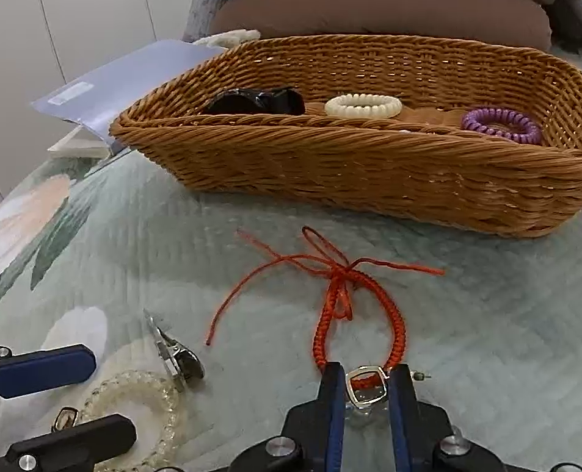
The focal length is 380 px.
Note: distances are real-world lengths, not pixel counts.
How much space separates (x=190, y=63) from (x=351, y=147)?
0.412m

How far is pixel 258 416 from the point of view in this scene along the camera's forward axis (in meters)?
0.125

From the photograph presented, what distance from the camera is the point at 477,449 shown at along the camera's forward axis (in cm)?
6.5

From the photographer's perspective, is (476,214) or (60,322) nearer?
(476,214)

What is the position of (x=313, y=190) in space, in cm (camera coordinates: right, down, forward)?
(1.2, -2.4, 19.8)

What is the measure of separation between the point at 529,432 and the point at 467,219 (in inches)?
3.96

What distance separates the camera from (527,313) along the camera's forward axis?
13.1cm

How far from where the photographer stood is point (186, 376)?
0.137m

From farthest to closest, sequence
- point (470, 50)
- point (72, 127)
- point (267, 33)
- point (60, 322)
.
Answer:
1. point (72, 127)
2. point (267, 33)
3. point (470, 50)
4. point (60, 322)

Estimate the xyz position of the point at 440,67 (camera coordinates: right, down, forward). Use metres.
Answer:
(0.108, -0.134, 0.255)

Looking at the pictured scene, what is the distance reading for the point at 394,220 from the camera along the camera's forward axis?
0.618 feet

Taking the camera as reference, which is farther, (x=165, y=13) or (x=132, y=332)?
(x=165, y=13)

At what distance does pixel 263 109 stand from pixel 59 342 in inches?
6.90

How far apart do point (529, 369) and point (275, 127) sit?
139 millimetres

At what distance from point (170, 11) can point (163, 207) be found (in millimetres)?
1375

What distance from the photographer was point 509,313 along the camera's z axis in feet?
0.437

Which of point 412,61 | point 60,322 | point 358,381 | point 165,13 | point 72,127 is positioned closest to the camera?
point 358,381

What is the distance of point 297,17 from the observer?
57.0 cm

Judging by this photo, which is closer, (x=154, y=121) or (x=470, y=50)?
(x=154, y=121)

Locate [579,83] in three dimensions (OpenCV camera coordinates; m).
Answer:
(0.171, -0.104, 0.169)

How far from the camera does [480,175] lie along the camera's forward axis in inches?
5.09

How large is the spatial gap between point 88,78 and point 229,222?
381 millimetres

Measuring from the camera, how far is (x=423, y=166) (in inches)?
5.58
